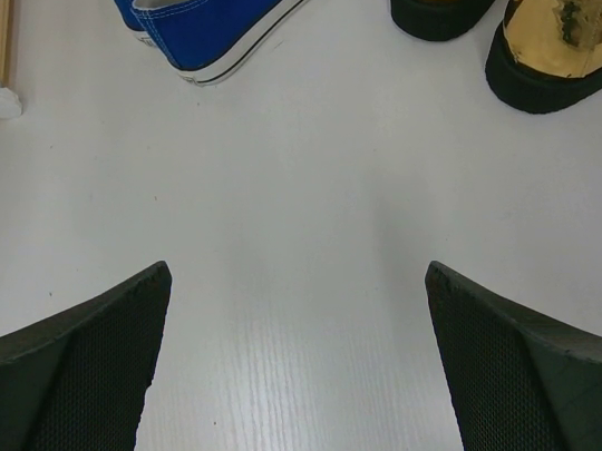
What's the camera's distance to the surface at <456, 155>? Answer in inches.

11.8

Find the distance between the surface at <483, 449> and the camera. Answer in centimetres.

10.4

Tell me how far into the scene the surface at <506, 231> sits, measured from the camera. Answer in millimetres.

280

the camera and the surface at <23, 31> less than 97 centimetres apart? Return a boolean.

true

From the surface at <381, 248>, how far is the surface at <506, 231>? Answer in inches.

3.2

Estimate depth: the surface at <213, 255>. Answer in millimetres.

330

